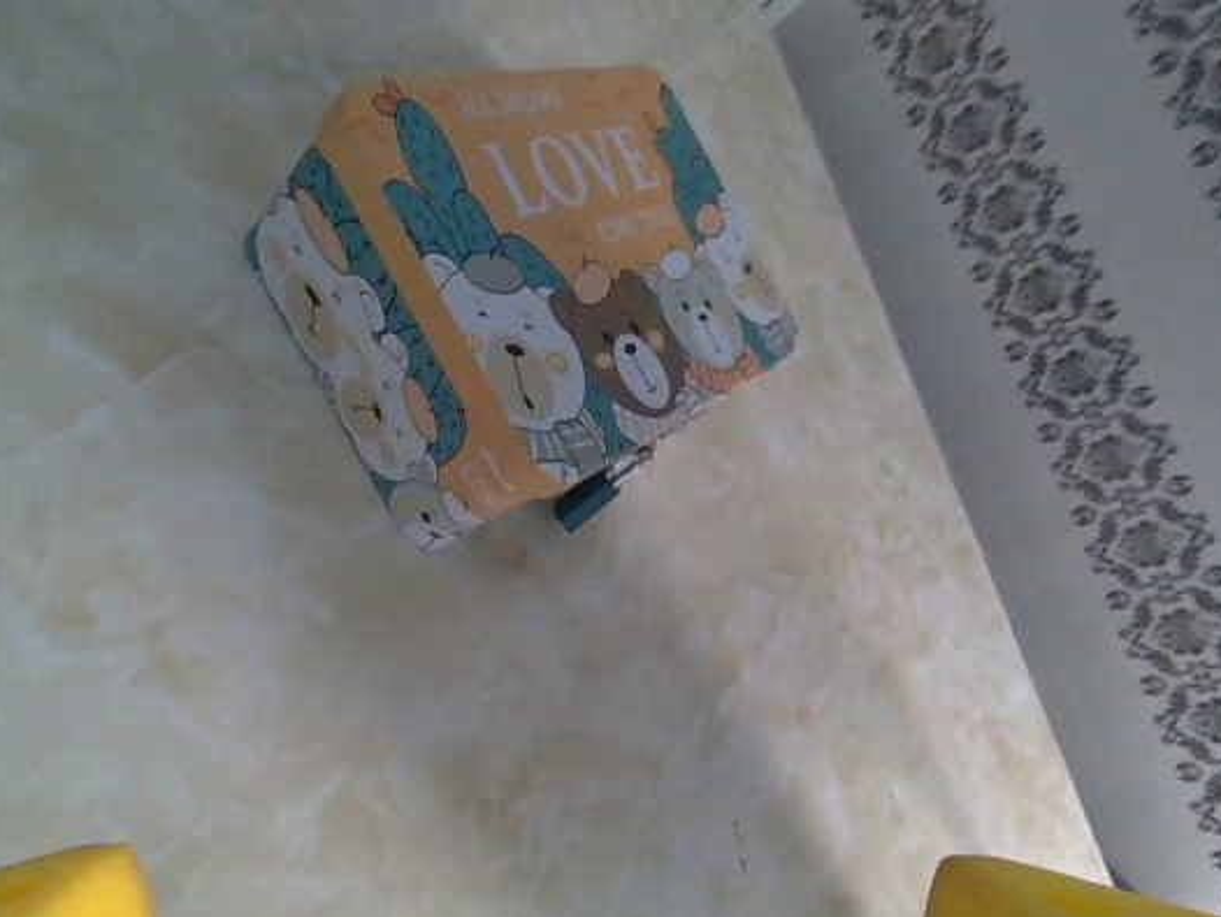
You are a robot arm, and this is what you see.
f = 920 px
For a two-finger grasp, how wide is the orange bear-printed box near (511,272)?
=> 0.126 m
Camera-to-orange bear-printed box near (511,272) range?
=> 0.271 m
